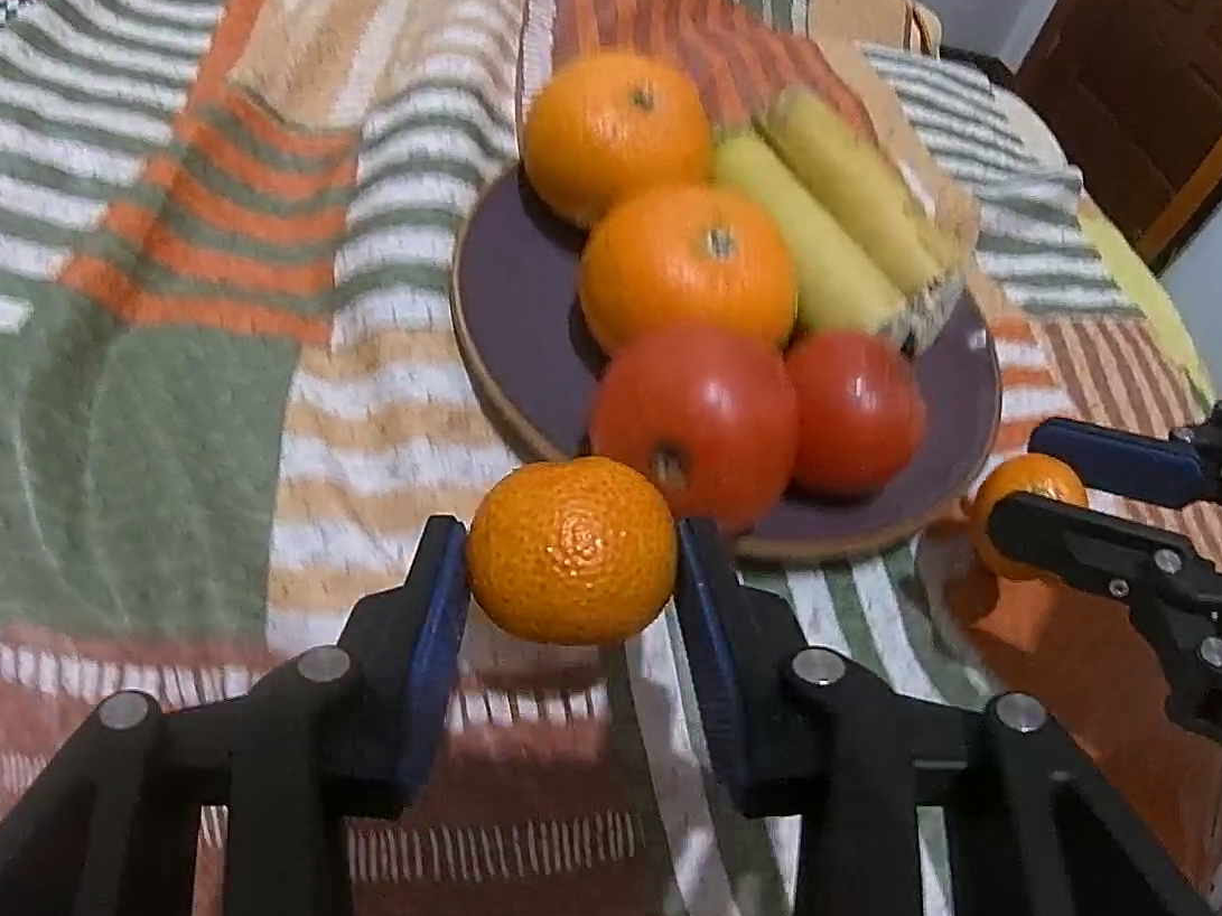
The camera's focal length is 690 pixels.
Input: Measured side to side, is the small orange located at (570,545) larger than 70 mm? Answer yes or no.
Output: No
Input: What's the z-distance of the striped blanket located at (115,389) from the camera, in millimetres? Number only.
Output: 169
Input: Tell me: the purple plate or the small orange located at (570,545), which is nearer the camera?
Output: small orange
